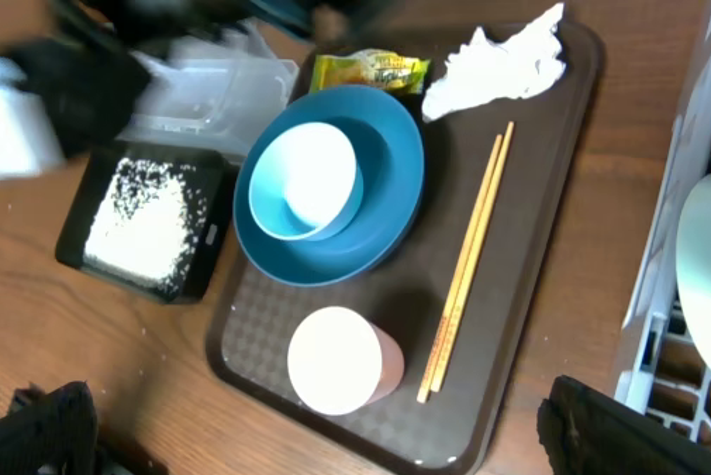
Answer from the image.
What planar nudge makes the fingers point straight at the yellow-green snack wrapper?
Jog 6.5 centimetres to the right and 4.8 centimetres up.
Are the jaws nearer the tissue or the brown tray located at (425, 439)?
The nearer one: the brown tray.
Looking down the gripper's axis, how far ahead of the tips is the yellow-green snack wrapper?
It's 43.9 centimetres.
